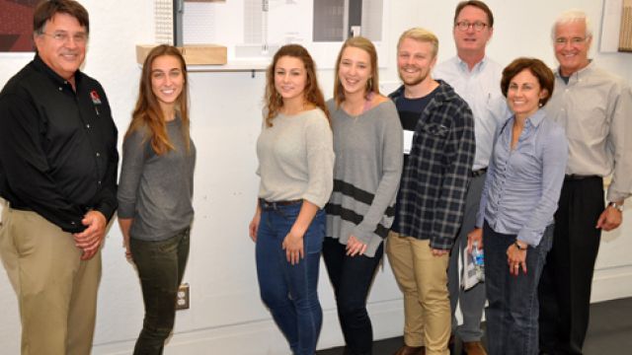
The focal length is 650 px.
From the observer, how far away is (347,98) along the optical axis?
2.93 metres

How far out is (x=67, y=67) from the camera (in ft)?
7.84

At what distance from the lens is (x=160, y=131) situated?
8.33 ft

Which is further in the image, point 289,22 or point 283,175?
point 289,22

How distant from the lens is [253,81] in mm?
3328

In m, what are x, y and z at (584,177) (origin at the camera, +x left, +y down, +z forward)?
(-1.32, 0.00, 3.21)

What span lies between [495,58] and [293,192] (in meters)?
1.77

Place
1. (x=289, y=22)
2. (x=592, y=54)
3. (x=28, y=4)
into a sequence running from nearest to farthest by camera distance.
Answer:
1. (x=28, y=4)
2. (x=289, y=22)
3. (x=592, y=54)

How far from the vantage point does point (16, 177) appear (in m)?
2.32

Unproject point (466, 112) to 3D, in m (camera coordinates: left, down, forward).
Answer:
(-0.66, -0.29, 2.88)

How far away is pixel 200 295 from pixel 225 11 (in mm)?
1474

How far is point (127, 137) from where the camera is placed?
2.56 meters

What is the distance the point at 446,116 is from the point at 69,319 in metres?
1.80

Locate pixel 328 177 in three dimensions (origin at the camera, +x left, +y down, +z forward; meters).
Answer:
(-0.05, 0.00, 2.75)

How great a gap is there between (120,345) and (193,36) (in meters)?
1.60

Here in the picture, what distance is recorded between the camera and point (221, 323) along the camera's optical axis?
355 centimetres

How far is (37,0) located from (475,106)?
209cm

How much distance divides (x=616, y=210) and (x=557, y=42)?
0.89m

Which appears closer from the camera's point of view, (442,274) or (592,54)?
(442,274)

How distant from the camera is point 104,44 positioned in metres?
2.99

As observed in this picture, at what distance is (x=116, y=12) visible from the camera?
9.75ft

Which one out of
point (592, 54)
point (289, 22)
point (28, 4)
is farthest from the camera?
point (592, 54)
